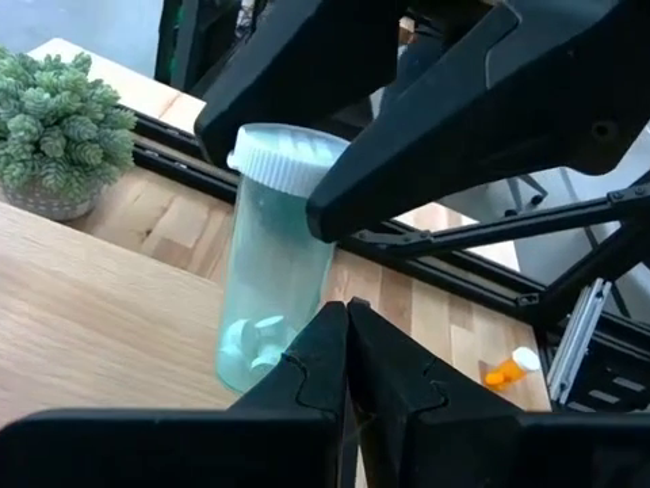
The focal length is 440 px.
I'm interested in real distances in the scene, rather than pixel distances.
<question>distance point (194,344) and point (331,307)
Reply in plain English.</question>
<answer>It comes to 6.1 inches.</answer>
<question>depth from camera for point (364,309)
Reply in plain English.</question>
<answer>The depth is 3.9 inches.</answer>
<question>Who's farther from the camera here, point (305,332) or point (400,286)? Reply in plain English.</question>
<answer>Point (400,286).</answer>
